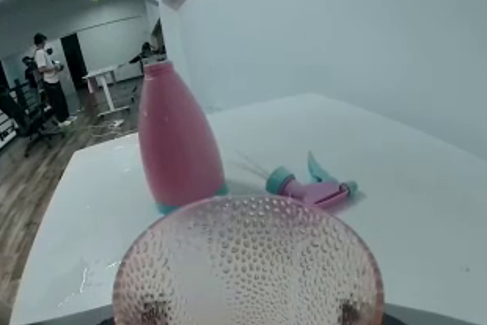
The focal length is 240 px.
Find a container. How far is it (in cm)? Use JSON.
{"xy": [178, 137], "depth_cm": 21.0}
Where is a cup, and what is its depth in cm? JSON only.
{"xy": [248, 259], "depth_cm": 9.8}
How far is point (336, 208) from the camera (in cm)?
24.2
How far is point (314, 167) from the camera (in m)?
0.286
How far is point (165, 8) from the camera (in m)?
2.506
